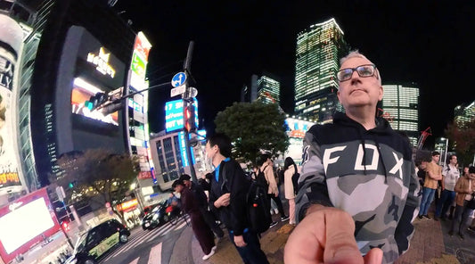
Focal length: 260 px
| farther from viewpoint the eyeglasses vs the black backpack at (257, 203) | The black backpack. |
